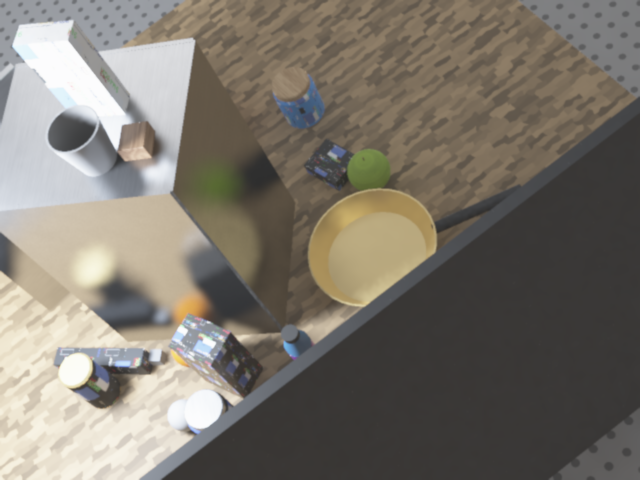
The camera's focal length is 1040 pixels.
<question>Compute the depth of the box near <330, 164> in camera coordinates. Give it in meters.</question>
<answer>2.00</answer>
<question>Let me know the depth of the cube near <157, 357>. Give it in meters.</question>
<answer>1.92</answer>
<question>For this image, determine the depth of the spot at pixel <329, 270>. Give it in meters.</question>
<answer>1.92</answer>
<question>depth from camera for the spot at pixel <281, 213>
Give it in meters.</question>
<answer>1.93</answer>
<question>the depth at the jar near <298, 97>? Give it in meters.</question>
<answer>2.01</answer>
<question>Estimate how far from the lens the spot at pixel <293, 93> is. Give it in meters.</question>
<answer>2.01</answer>
